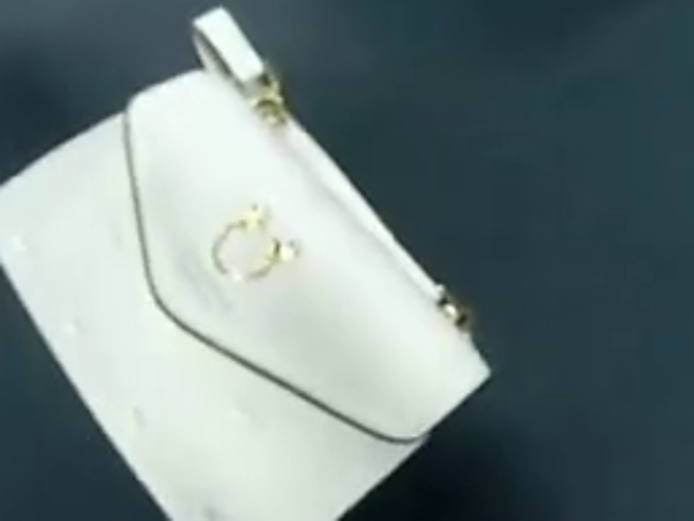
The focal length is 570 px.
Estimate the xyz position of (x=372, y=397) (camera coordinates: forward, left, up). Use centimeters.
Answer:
(20.4, -0.9, -5.0)

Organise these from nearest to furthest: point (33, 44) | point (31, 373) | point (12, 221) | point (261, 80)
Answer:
point (12, 221) → point (31, 373) → point (261, 80) → point (33, 44)

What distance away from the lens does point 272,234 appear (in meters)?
0.23

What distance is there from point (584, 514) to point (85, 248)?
0.26m

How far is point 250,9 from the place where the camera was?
342 mm

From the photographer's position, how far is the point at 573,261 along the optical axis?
28.8 centimetres

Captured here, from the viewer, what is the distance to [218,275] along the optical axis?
0.22m

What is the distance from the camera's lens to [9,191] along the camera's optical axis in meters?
0.23

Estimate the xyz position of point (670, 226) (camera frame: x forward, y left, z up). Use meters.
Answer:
(0.300, -0.190, 0.025)

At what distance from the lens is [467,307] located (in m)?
0.28

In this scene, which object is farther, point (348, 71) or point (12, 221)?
point (348, 71)

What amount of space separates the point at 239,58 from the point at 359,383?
176 mm

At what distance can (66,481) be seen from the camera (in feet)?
0.78

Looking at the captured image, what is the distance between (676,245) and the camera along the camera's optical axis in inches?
11.63

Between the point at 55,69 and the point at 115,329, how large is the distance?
215mm

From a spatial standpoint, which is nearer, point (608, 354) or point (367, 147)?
point (608, 354)

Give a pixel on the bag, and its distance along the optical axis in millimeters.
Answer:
(239, 294), 215 millimeters

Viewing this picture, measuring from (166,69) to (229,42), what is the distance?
2.59 inches
